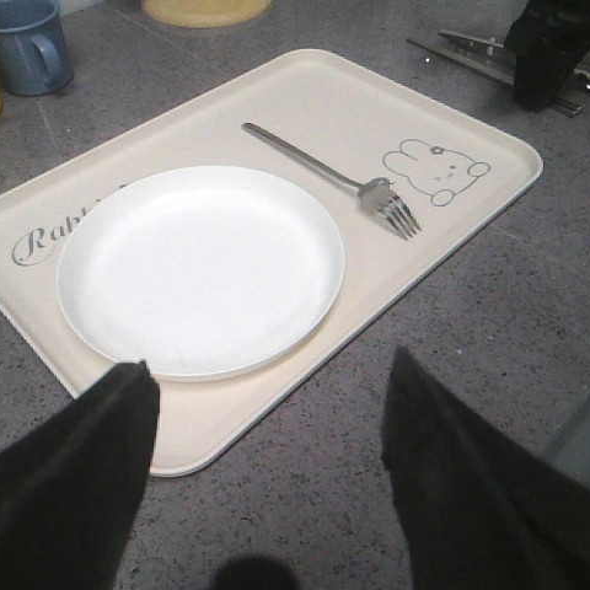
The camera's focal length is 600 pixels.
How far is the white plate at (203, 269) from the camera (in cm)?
38.3
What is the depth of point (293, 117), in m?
0.528
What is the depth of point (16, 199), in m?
0.453
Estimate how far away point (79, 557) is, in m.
0.086
